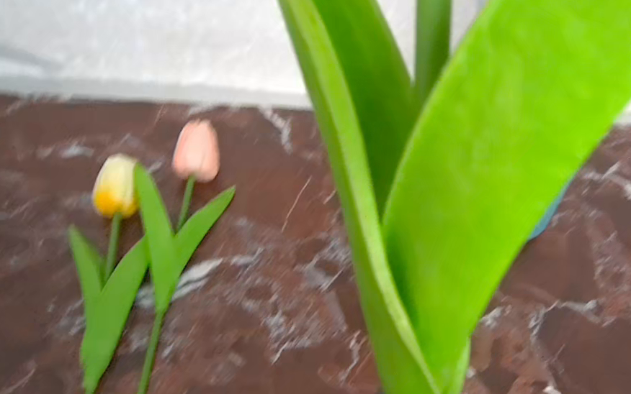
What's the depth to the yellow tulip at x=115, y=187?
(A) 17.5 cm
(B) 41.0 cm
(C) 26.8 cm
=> B
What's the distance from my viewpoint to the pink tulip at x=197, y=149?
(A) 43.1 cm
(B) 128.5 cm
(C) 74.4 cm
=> A
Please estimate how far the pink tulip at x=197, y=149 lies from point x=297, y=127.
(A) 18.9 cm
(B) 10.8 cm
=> B
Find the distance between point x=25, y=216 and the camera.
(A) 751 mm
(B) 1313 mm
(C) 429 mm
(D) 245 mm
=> C
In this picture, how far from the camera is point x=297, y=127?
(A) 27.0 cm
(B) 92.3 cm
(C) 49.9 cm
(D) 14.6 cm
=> C
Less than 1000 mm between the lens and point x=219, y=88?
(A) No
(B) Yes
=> B
